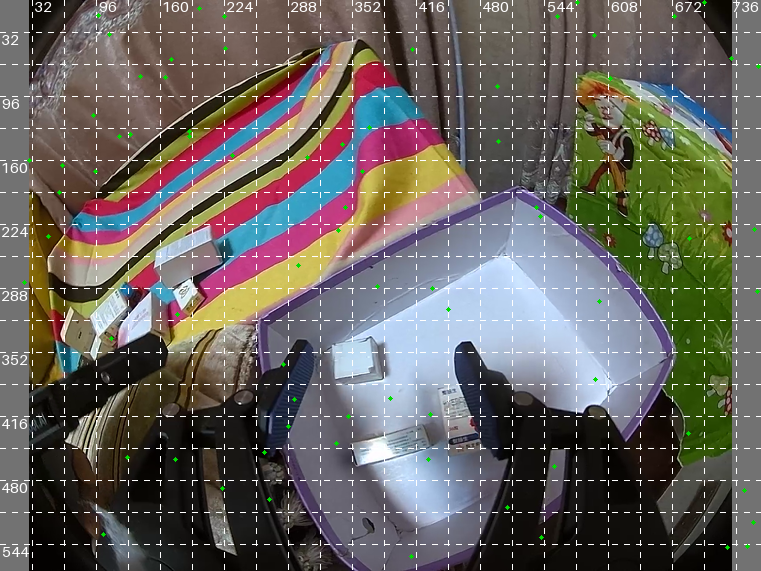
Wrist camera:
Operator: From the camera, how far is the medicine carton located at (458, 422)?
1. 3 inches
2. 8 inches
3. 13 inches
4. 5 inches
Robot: 2. 8 inches
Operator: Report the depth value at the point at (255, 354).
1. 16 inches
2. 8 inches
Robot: 2. 8 inches
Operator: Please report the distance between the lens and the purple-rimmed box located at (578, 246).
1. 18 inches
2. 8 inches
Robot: 2. 8 inches
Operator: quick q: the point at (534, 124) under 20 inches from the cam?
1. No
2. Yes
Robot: 1. No
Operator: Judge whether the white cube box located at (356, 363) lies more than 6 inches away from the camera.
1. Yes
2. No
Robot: 1. Yes
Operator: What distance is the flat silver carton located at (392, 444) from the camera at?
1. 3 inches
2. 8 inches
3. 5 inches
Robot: 2. 8 inches
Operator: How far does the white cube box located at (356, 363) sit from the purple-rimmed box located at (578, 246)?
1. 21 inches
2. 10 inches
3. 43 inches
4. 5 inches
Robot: 2. 10 inches
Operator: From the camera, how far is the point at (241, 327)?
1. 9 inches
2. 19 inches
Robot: 1. 9 inches
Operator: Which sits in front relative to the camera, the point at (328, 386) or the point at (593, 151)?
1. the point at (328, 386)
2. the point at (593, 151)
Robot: 1. the point at (328, 386)
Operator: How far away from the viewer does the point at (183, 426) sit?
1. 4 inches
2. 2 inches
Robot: 2. 2 inches
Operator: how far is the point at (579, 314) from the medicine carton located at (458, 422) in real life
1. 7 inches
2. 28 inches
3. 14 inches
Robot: 1. 7 inches
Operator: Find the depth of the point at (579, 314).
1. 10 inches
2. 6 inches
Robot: 1. 10 inches
